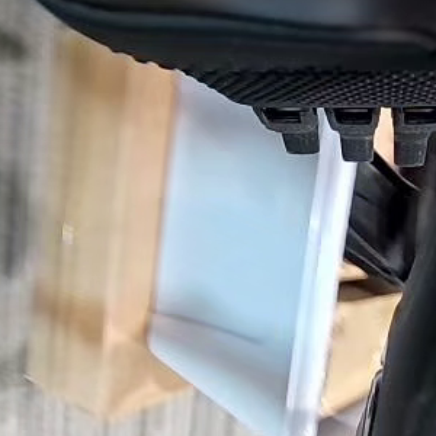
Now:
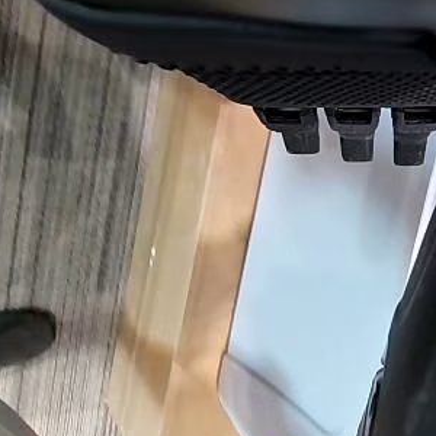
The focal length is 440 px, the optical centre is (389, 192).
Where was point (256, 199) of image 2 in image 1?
[166, 176]
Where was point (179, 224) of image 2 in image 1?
[93, 204]
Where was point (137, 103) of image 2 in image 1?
[27, 95]
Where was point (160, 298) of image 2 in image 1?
[81, 272]
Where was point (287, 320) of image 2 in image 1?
[210, 269]
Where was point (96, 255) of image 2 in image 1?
[1, 242]
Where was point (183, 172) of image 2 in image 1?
[91, 157]
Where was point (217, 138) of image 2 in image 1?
[126, 125]
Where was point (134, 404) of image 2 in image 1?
[64, 370]
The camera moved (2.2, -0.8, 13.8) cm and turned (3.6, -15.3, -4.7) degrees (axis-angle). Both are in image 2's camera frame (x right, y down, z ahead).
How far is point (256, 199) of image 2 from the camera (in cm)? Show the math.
Match in image 1: (166, 176)
Lens distortion: small
Without the rotation = (166, 176) rotated by (-3.6, 15.3, 4.7) degrees = (300, 192)
Parallax in x = 300 - 256 = 44 px
Pixels from centre = 300 - 389 = -89 px
Depth = (focal length * move right - pixels from centre * move ahead) / parallax = (440 * 2.2 - (-89) * 13.8) / 44 = (968 - (-1228.2)) / 44 = 2196.2 / 44 = 49.9 cm
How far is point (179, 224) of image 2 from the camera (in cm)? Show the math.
Match in image 1: (93, 204)
Lens distortion: small
Without the rotation = (93, 204) rotated by (-3.6, 15.3, 4.7) degrees = (239, 212)
Parallax in x = 239 - 179 = 60 px
Pixels from centre = 239 - 389 = -150 px
Depth = (focal length * move right - pixels from centre * move ahead) / parallax = (440 * 2.2 - (-150) * 13.8) / 60 = (968 - (-2070)) / 60 = 3038 / 60 = 50.6 cm
